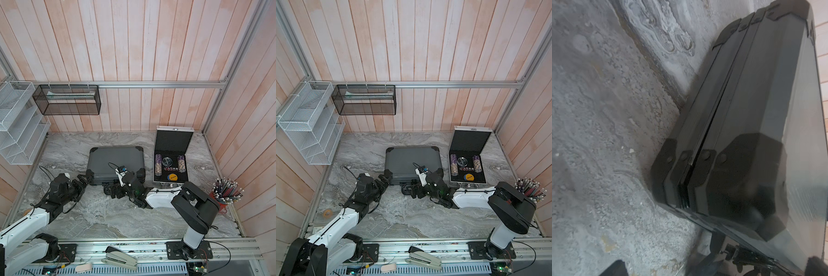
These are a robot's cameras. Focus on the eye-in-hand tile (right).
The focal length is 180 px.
Compute the x-y correction (tool frame, no approach) needed to point the gripper at the dark grey case seen at <757, 109>. I need it in millimeters. No need to be exact.
Answer: Translate 26 mm right and 63 mm up.
How far in front of the tool tip does the dark grey case seen at <757, 109> sit along the gripper's pointing direction, ignoring sideways offset in millimeters? No need to be exact.
Answer: Something like 60 mm.
